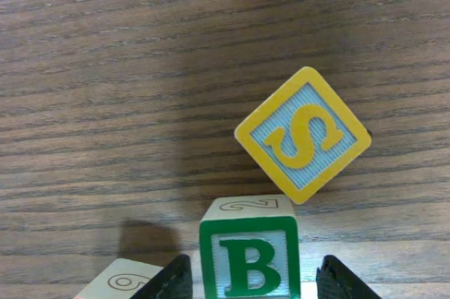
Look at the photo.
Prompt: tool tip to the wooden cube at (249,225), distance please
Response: roughly 1.7 centimetres

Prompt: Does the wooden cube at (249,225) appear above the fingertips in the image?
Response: yes

